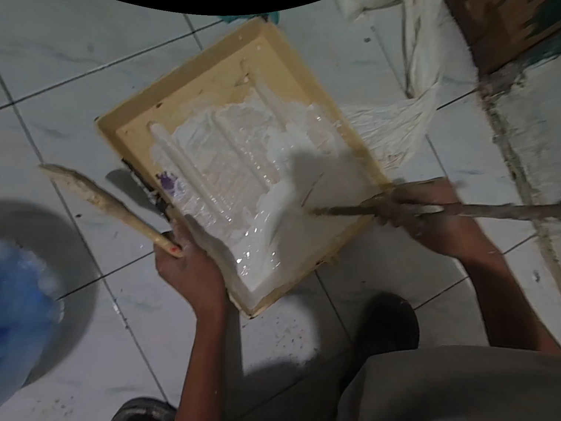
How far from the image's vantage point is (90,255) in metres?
0.394

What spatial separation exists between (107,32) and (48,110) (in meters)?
0.157

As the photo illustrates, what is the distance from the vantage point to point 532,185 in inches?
18.54

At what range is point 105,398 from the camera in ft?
1.249

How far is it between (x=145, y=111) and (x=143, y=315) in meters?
0.311

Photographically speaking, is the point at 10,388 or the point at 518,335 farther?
the point at 10,388

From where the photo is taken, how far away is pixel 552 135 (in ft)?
1.348

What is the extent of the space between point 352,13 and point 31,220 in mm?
639

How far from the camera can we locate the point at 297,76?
40.0cm

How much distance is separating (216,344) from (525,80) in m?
0.624

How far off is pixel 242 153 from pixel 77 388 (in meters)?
0.433

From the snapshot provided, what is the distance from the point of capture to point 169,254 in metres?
0.317

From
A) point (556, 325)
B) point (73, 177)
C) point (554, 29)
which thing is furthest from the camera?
point (556, 325)

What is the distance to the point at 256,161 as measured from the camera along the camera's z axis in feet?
1.299

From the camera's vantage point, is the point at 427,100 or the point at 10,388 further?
the point at 427,100

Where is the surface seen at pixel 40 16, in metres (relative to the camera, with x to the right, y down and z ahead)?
(-0.369, -0.297, 0.387)

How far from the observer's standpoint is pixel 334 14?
460 mm

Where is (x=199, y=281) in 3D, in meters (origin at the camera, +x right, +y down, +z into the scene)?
(-0.101, 0.088, 0.314)

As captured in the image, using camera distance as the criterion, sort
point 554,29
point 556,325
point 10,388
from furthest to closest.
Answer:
point 556,325, point 554,29, point 10,388

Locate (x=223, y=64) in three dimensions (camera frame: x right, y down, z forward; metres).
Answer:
(-0.087, -0.222, 0.385)

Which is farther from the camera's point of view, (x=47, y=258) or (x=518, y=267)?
(x=518, y=267)

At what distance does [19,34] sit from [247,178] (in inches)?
15.91

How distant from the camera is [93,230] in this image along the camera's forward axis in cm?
38.6
